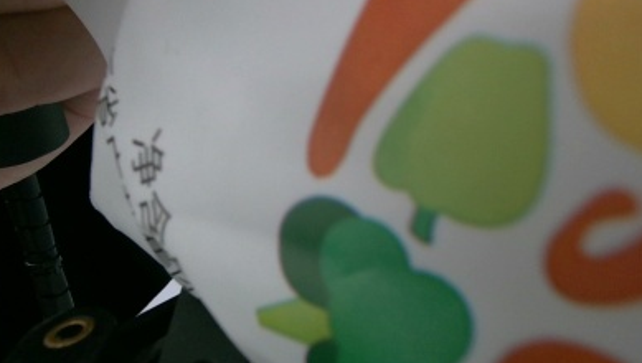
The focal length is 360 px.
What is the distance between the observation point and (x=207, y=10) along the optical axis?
59 millimetres

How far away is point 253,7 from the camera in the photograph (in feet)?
0.178

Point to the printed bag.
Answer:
(438, 202)

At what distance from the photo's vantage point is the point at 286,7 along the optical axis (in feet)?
0.169

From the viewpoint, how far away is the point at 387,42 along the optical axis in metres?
0.045
